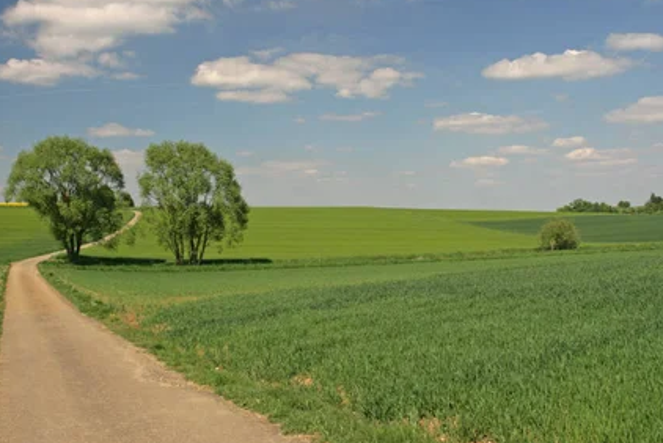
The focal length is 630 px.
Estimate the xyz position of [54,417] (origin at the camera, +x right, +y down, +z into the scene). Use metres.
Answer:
(-4.92, 3.46, 11.13)

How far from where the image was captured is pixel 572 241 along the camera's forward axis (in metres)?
79.0

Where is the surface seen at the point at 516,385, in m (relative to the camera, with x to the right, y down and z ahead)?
(3.14, 2.80, 10.87)

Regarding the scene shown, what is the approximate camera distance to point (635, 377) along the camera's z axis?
10.6 m

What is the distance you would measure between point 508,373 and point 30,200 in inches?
2538

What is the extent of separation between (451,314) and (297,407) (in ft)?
30.2

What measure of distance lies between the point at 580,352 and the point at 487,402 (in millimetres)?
3935

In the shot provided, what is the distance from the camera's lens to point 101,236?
70.4 metres

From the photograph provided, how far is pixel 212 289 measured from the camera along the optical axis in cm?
4049

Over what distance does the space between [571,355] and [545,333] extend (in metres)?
2.49

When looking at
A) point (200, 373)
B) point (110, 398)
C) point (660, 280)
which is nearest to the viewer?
point (110, 398)

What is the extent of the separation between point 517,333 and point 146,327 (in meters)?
14.1

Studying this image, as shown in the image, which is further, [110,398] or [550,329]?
[550,329]

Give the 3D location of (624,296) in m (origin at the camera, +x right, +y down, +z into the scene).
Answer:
(9.60, 2.44, 20.92)

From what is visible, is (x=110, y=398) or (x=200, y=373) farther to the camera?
(x=200, y=373)

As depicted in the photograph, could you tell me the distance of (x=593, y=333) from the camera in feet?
47.8

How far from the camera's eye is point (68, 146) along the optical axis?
68202 millimetres

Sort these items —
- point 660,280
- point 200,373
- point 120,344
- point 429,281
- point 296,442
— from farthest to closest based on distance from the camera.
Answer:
point 429,281, point 660,280, point 120,344, point 200,373, point 296,442

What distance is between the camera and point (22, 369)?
1574 cm

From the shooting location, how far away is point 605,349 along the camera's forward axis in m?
12.9

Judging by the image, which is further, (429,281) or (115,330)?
(429,281)

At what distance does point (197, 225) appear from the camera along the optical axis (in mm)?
68226

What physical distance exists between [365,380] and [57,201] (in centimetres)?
6262
